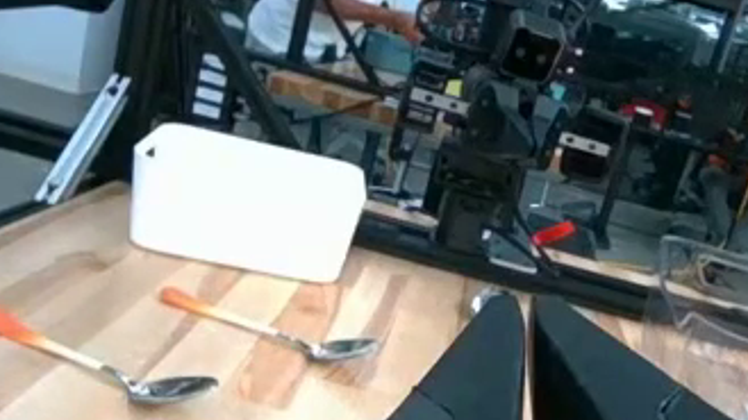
**Question:** Seen from my wrist camera, is the spoon located at (151, 393) above or below my line, and how far?
**Answer:** 17.2 cm down in the wrist view.

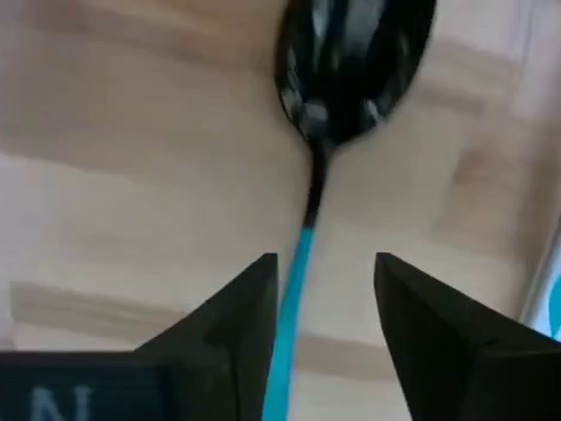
**Question:** Seen from my wrist camera, is the dark spoon located at (352, 41) above or below my line, and how far?
**Answer:** 6.1 cm up in the wrist view.

